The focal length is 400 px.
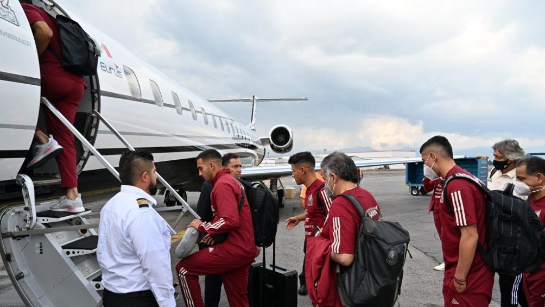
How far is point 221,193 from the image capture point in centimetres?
359

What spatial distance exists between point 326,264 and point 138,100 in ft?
12.6

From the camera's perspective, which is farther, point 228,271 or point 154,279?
point 228,271

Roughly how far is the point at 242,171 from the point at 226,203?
327 inches

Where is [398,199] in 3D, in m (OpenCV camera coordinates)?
(5.04, 1.82, 16.06)

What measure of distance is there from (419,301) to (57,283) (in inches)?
154

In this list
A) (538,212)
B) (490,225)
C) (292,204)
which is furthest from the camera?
(292,204)

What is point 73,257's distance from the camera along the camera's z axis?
333 centimetres

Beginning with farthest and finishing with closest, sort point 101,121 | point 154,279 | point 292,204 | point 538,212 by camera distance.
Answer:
point 292,204 → point 101,121 → point 538,212 → point 154,279

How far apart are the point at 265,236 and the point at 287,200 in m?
13.3

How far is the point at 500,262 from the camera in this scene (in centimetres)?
279

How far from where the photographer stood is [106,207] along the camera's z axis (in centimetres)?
251

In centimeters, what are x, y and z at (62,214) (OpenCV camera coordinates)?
(-180, 52, 344)

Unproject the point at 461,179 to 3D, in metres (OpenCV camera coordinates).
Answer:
(1.32, 0.18, 2.81)

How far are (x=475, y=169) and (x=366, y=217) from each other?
14.9 m

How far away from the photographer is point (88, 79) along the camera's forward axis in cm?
436

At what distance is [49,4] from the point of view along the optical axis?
384 cm

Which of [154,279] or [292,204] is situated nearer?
[154,279]

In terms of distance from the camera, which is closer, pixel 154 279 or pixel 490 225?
pixel 154 279

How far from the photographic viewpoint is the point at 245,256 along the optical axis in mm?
3658

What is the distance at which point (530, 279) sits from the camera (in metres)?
3.47

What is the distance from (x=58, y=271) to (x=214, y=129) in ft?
22.3

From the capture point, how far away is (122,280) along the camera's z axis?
96.4 inches
